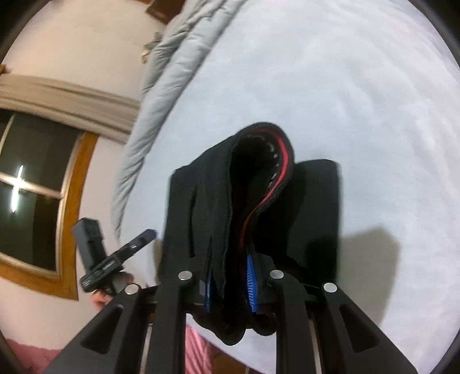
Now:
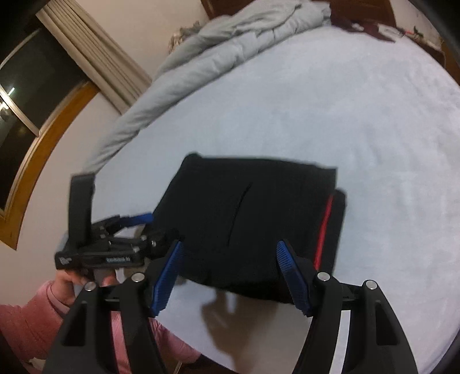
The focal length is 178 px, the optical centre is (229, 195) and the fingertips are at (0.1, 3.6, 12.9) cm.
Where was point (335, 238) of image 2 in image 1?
[332, 228]
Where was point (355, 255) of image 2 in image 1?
[369, 245]
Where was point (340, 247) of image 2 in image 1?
[343, 238]
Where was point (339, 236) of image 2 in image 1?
[338, 225]
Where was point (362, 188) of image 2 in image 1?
[363, 144]
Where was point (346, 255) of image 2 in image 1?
[355, 248]
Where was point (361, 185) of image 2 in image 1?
[362, 141]
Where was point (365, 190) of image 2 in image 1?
[368, 146]
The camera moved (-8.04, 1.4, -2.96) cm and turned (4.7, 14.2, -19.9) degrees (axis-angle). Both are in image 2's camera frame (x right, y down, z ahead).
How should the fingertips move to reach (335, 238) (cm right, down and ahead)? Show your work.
In image 1: (332, 228)
Lens distortion: too large to triangulate
Depth ~ 17.3 cm
Right of the camera ~ 12.1 cm
Down from the camera ~ 4.9 cm
From the fingertips = (right, down, depth) - fingertips = (12.1, 4.9, 17.3) - (0.1, 3.6, 12.9) = (12.0, 1.3, 4.4) cm
Between the fingers? no
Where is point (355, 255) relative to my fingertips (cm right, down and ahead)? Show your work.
In image 1: (369, 245)
Lens distortion: too large to triangulate
Depth ~ 16.5 cm
Right of the camera ~ 15.3 cm
Down from the camera ~ 7.2 cm
From the fingertips = (right, down, depth) - fingertips = (15.3, 7.2, 16.5) - (0.1, 3.6, 12.9) = (15.2, 3.6, 3.6) cm
Between the fingers? no
